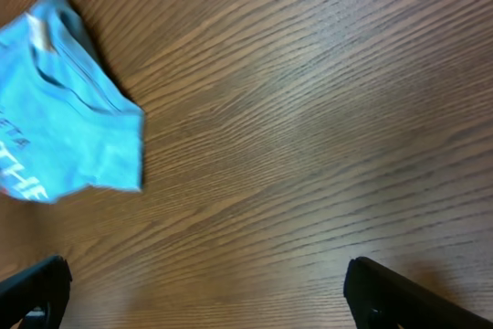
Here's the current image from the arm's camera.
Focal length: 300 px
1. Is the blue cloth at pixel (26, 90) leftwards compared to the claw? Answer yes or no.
Yes.
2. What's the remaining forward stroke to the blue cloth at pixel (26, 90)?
Roughly 25.2 cm.
